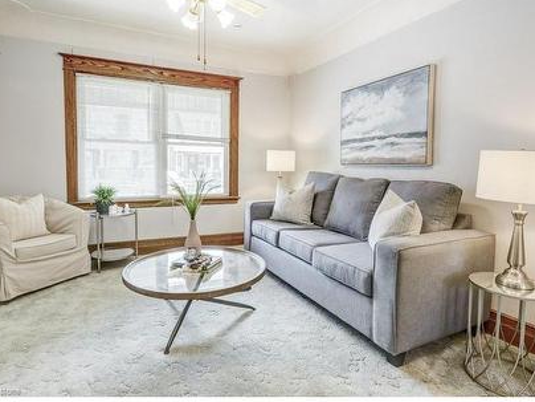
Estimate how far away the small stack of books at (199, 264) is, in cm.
216.0
